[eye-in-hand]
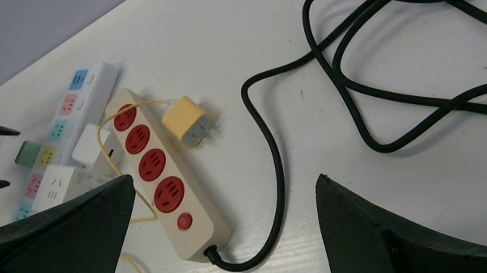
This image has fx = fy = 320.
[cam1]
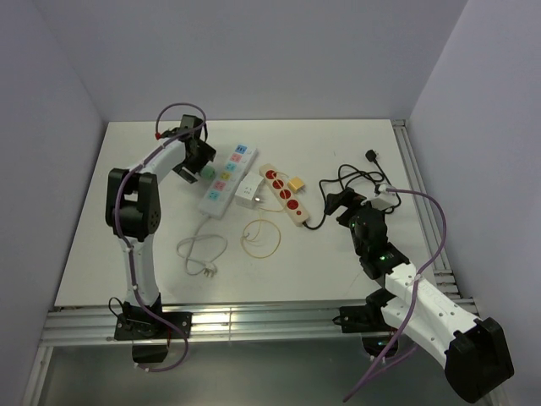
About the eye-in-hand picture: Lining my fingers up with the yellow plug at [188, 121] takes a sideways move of 4.4 centimetres to the left.
